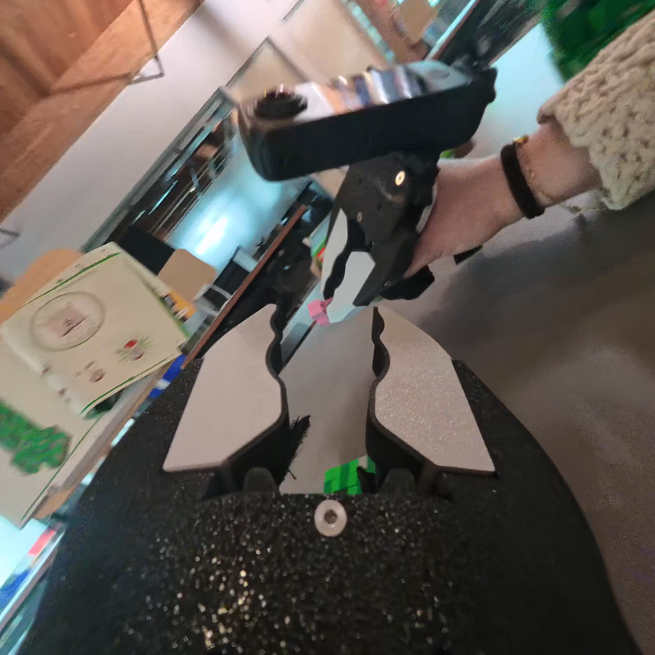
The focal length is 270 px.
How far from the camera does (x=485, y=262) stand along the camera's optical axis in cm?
22.2

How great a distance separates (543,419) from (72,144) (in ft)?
14.366

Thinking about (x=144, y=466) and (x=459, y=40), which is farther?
(x=459, y=40)

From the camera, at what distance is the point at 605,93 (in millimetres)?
135

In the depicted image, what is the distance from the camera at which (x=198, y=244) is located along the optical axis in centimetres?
357.8

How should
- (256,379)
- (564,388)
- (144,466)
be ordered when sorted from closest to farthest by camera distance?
(144,466), (256,379), (564,388)

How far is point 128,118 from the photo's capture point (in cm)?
309.9

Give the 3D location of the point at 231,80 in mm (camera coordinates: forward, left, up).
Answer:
(3465, 1207, 3116)

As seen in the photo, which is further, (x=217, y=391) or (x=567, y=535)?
(x=217, y=391)

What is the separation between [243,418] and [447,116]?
16.3 centimetres

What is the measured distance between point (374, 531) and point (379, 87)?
17.0 centimetres

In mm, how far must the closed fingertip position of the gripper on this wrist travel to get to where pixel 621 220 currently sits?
171

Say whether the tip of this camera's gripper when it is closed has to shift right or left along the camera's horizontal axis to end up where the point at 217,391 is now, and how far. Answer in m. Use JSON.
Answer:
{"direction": "left", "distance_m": 0.032}

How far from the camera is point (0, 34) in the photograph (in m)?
2.189

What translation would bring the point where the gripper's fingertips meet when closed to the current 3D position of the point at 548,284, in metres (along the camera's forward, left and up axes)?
(0.020, -0.132, 0.016)

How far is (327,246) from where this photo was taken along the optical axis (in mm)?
246

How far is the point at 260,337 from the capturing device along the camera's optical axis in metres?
0.102

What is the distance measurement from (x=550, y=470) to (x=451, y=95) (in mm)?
156

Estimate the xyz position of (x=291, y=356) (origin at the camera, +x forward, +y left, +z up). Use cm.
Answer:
(49.1, 6.4, -5.2)

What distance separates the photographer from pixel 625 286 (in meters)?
0.131

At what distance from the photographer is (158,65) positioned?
3132mm

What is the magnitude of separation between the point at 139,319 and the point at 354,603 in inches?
16.59

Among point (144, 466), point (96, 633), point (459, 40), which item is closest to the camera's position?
point (96, 633)

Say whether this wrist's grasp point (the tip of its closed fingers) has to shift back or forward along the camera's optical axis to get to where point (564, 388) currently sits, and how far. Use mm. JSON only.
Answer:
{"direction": "back", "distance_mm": 18}

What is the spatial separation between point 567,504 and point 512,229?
226mm

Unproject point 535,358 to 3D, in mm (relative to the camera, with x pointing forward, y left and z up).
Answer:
(144, -109, -16)

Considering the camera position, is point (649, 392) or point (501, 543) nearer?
point (501, 543)
